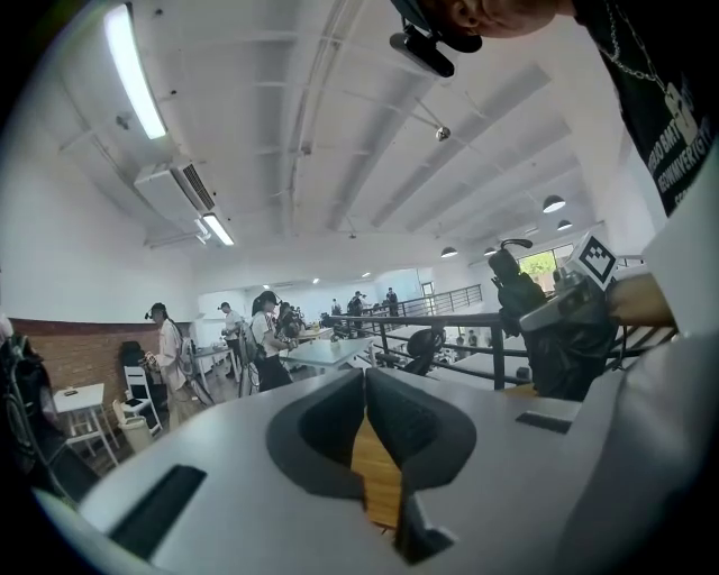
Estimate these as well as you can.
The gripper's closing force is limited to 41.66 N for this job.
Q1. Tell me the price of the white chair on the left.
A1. Can't tell from the photo.

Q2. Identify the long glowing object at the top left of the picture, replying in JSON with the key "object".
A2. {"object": "ceiling light"}

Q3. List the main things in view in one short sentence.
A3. There are several people, white tables, a white chair, a dark metal railing, ceiling lights, a brick wall section and dark gripper jaws.

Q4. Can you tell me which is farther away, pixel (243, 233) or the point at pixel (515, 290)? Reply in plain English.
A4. Between pixel (243, 233) and the point at pixel (515, 290), the more distant from the lens is pixel (243, 233).

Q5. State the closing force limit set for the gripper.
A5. 41.66 N

